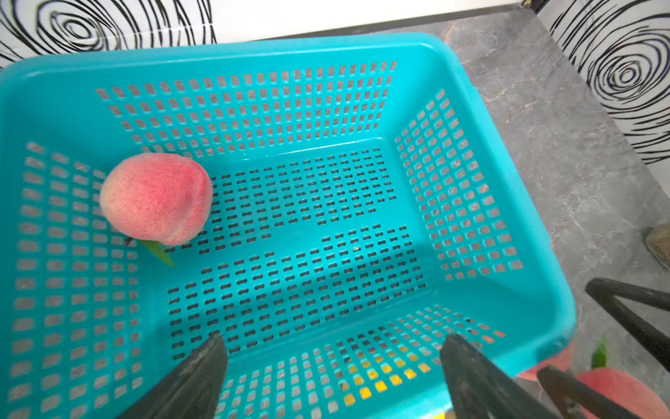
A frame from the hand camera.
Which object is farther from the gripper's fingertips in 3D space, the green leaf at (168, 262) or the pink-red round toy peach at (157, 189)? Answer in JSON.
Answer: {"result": "green leaf"}
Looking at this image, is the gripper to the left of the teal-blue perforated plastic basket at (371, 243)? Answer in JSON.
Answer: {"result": true}
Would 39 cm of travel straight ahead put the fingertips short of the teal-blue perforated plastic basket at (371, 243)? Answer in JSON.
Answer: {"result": false}
